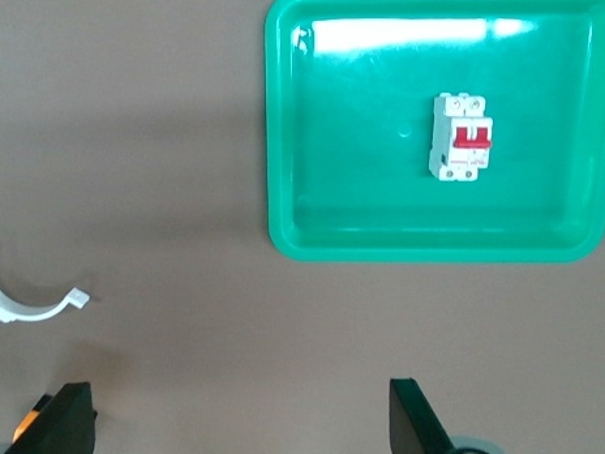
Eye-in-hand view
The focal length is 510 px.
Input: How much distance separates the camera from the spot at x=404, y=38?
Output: Roughly 48.1 cm
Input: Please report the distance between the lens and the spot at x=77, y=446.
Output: Roughly 13.8 cm
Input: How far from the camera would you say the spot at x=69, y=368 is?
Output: Roughly 59.4 cm
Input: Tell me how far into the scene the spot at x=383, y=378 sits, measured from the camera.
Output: Roughly 59.4 cm
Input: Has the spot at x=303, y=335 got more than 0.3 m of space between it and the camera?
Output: Yes
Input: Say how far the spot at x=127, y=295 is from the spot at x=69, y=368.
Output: Roughly 12.6 cm
